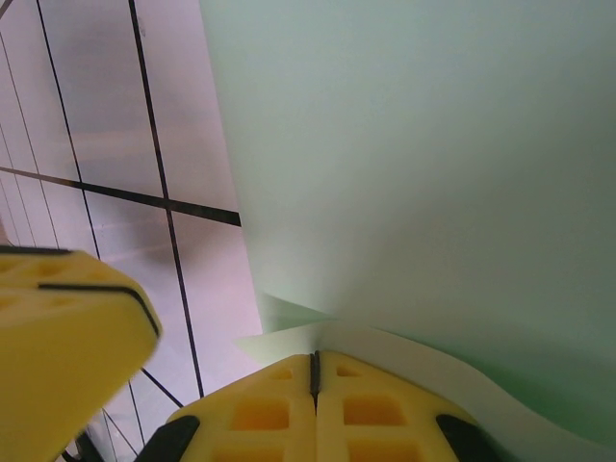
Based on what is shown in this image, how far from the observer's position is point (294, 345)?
0.328ft

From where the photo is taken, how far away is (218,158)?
0.105m

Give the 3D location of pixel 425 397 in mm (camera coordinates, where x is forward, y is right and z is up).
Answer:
(68, 21, -29)

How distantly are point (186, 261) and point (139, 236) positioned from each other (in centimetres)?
4.0

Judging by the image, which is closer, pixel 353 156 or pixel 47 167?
pixel 353 156

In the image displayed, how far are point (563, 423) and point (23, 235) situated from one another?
0.480 meters

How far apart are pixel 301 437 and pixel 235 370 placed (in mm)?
78

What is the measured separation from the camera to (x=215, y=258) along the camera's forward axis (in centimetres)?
12.0

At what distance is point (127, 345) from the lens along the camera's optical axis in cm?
7.9

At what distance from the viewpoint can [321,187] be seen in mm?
79

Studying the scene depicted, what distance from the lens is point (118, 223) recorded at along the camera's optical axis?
0.576ft

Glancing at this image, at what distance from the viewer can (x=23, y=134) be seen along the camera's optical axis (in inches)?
10.73

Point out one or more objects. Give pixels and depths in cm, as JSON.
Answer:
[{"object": "paper", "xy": [434, 144], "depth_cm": 6.0}]

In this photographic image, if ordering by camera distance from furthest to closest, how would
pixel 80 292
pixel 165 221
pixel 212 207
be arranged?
pixel 165 221 > pixel 212 207 > pixel 80 292

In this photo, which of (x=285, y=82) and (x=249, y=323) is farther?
(x=249, y=323)

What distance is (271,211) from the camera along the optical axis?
9.3 cm

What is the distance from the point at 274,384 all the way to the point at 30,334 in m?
0.045

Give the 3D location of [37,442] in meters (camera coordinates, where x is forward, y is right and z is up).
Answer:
(0.068, -0.049, -0.037)
